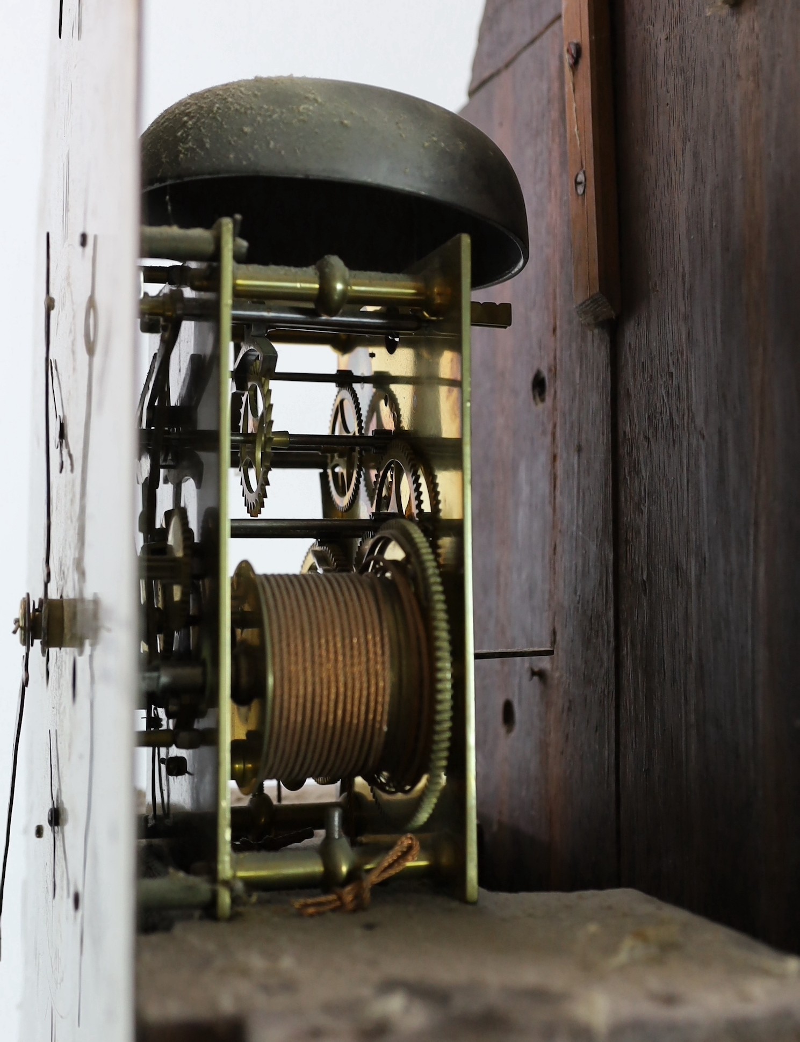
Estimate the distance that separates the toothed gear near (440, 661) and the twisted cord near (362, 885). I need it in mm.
53 mm
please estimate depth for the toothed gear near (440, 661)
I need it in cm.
41.5 cm
